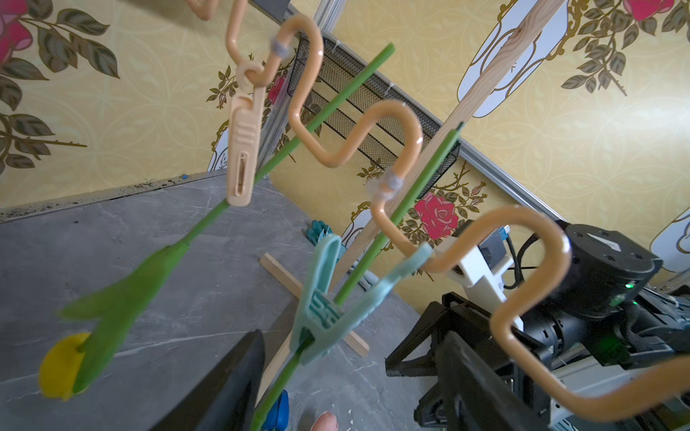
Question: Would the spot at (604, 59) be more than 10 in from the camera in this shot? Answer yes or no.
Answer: Yes.

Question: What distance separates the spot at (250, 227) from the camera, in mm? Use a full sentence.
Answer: The camera is separated from the spot at (250, 227) by 550 mm.

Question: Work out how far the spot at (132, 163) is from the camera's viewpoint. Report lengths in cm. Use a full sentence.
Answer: The camera sees the spot at (132, 163) at a depth of 44.5 cm.

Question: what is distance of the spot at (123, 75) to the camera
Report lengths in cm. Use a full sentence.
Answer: The range from the camera to the spot at (123, 75) is 35.1 cm.

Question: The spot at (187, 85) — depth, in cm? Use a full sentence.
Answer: From where the picture was taken, the spot at (187, 85) is about 44.4 cm away.

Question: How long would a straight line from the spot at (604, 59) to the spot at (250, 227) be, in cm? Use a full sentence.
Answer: From the spot at (604, 59) to the spot at (250, 227) it is 83.3 cm.

